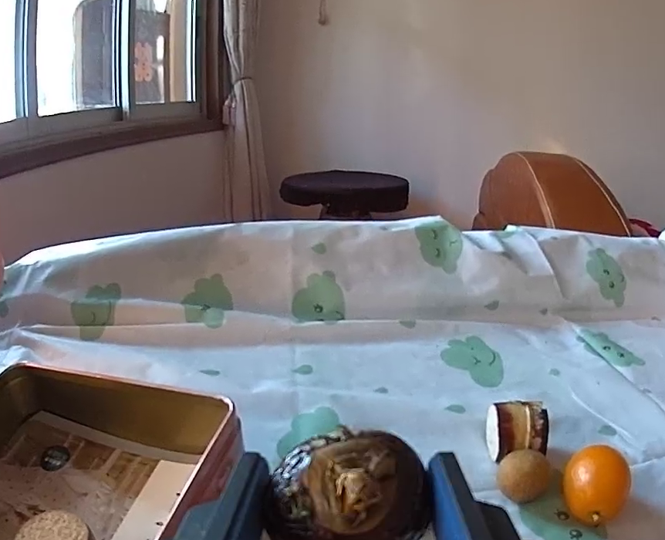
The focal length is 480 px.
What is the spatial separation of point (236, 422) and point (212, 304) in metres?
0.19

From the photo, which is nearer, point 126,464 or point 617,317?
point 126,464

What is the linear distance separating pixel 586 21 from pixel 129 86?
2.20m

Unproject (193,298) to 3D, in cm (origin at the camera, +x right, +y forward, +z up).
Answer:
(-11.5, 37.7, -2.1)

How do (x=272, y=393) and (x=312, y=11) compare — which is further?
(x=312, y=11)

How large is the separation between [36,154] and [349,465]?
143.5 centimetres

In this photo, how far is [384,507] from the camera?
0.09m

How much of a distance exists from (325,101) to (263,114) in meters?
0.34

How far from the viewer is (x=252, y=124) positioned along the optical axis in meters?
2.27

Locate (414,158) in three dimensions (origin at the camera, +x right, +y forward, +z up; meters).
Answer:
(0.427, 2.433, 0.599)

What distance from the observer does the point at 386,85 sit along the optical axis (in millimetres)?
2348

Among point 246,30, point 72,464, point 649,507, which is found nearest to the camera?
point 649,507

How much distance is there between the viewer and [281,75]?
2.42m

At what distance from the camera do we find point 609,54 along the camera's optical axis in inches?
78.97

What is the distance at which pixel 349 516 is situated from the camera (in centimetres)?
8.9

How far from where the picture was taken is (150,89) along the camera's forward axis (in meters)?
1.83

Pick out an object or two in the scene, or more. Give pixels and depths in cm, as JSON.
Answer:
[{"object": "open metal tin", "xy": [114, 390], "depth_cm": 21.3}, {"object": "brown longan", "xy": [524, 475], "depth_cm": 19.0}, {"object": "dark brown mangosteen", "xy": [349, 498], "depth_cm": 9.1}]

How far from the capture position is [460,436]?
24.2cm
